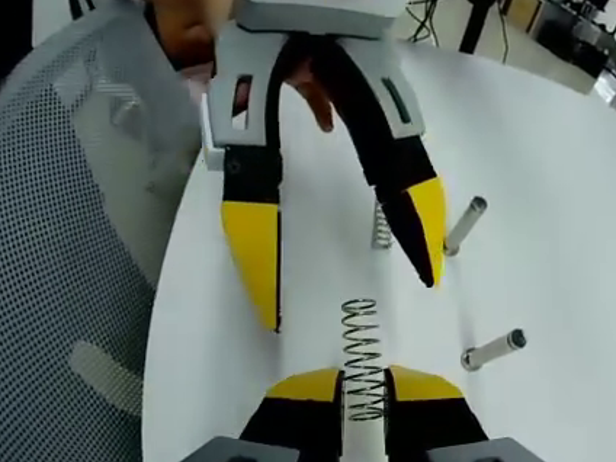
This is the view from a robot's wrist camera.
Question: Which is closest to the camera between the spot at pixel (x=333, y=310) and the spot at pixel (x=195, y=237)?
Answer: the spot at pixel (x=333, y=310)

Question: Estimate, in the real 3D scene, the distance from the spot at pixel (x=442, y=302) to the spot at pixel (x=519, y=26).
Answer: approx. 514.2 cm

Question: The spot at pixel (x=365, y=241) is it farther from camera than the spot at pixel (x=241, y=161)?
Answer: yes

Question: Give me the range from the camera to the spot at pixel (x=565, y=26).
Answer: approx. 245.9 cm

